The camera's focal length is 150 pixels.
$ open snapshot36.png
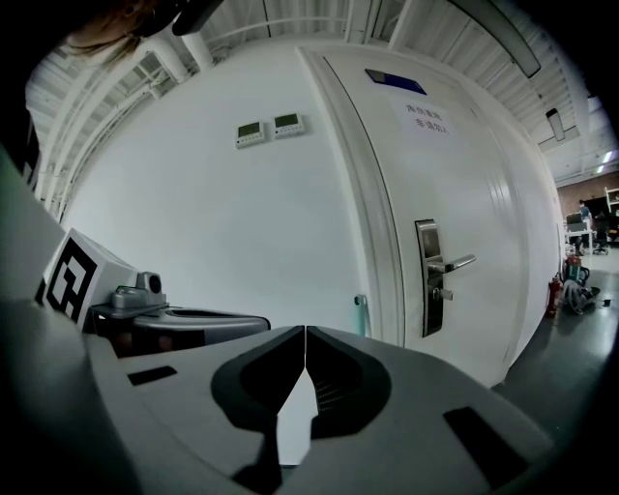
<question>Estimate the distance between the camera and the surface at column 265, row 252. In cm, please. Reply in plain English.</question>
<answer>Estimated at 33cm.</answer>
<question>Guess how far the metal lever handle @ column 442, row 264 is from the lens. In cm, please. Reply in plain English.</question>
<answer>About 30cm from the camera.</answer>
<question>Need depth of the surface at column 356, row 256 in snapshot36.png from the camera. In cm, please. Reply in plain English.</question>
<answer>About 33cm.</answer>
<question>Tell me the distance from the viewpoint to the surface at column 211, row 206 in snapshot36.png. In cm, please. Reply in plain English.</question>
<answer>It's roughly 34cm from the lens.</answer>
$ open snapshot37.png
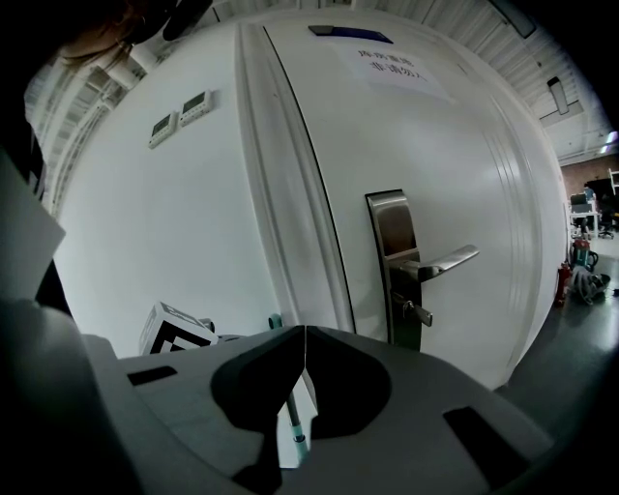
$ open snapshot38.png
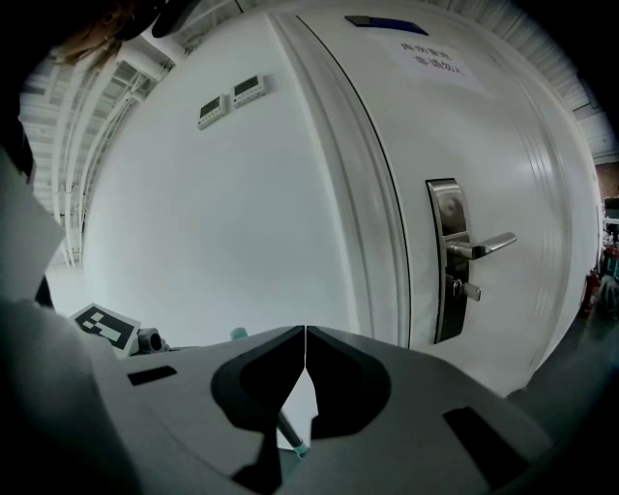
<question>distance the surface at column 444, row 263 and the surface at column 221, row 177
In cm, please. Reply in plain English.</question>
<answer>My estimate is 46cm.</answer>
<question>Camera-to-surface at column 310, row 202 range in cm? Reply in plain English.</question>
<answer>Depth: 24cm.</answer>
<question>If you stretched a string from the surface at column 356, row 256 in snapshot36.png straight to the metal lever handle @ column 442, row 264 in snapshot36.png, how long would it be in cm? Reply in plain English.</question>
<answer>It's about 24cm.</answer>
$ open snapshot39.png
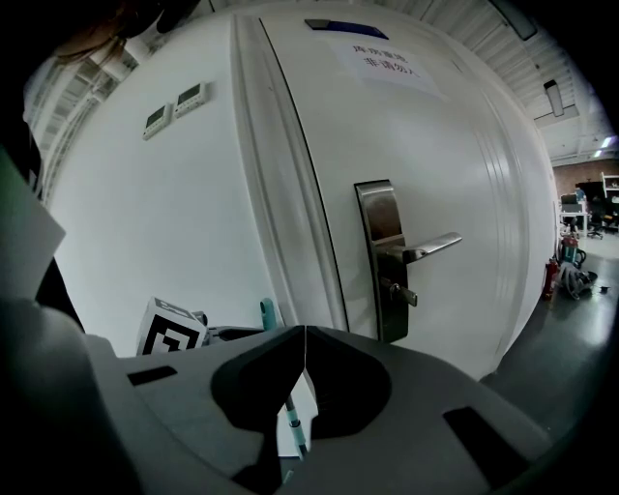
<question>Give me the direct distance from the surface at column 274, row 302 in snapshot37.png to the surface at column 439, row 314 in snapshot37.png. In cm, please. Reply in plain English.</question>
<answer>That's roughly 32cm.</answer>
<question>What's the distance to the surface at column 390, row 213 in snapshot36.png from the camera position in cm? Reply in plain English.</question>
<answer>About 34cm from the camera.</answer>
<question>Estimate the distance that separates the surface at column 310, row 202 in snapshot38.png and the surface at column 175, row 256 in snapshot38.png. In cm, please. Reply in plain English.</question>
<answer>roughly 38cm</answer>
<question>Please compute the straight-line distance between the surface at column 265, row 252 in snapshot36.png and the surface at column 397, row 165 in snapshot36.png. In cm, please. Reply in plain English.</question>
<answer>I get 42cm.</answer>
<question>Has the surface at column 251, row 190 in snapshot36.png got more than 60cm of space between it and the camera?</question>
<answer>No</answer>
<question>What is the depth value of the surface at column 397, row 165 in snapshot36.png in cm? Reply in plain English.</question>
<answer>About 34cm.</answer>
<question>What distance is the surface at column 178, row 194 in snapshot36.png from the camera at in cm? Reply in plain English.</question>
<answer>Approximately 34cm.</answer>
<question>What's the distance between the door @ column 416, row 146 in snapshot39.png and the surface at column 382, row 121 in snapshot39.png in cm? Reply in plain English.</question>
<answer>Estimated: 9cm.</answer>
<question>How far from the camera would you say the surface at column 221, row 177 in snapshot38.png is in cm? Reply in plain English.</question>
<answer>26cm or so.</answer>
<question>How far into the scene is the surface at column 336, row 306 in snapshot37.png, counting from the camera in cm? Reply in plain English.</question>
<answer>That's 22cm.</answer>
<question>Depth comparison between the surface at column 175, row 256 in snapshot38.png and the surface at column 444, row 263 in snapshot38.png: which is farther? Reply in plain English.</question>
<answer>The surface at column 175, row 256 in snapshot38.png, by depth.</answer>
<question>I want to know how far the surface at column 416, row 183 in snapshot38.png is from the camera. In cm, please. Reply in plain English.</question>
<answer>It's about 21cm away.</answer>
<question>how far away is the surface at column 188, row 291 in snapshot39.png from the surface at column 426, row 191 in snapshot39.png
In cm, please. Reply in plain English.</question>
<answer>Close to 51cm.</answer>
